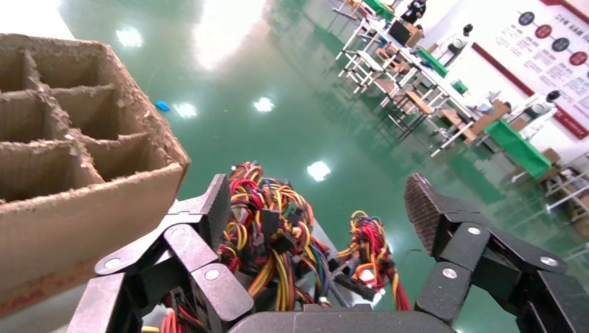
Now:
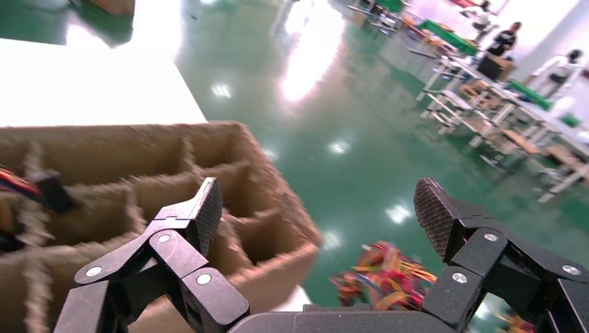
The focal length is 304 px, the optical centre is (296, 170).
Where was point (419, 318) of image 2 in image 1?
on the gripper
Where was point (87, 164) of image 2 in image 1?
out of view
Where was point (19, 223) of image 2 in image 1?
out of view
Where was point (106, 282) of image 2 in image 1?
on the gripper
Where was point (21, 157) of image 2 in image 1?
out of view
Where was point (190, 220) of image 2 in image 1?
on the gripper
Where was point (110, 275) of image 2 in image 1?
on the gripper
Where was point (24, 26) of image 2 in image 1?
out of view
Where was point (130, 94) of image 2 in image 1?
out of view
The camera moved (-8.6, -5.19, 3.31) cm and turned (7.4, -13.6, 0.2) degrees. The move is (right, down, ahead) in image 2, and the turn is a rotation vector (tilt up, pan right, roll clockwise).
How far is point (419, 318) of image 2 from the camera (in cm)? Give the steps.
Same point in image 1: it moves with the camera, so can't triangulate
Depth by eye ≈ 6.5 cm
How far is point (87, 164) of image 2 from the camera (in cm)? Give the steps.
Same point in image 1: out of view, so can't triangulate
Depth by eye ≈ 41.1 cm
